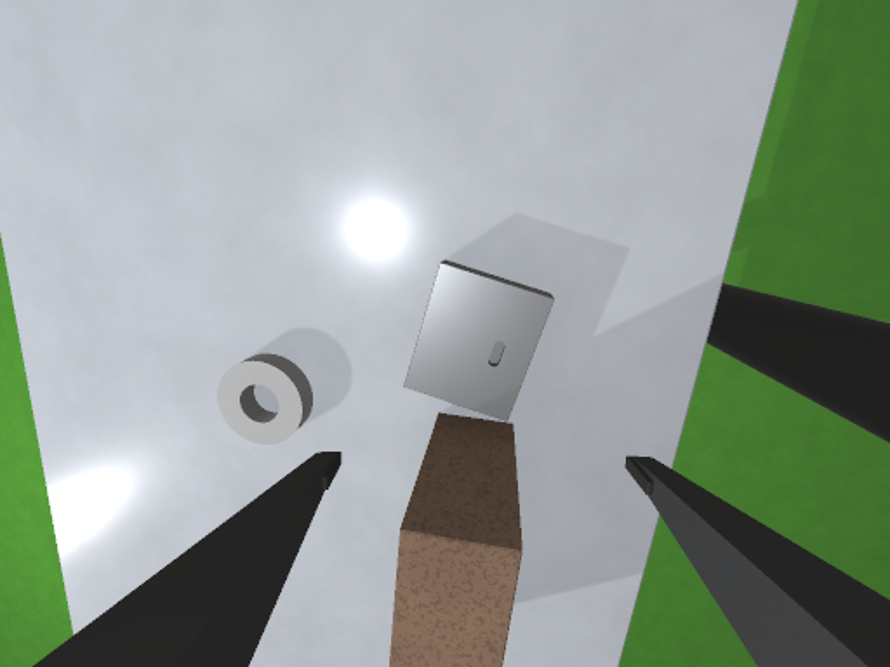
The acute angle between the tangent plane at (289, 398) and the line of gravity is 89 degrees.
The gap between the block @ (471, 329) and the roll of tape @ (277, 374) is 8 cm.
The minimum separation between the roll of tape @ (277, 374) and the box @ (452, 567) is 10 cm.
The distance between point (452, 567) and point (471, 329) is 14 cm.
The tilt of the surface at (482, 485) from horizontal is 90 degrees.
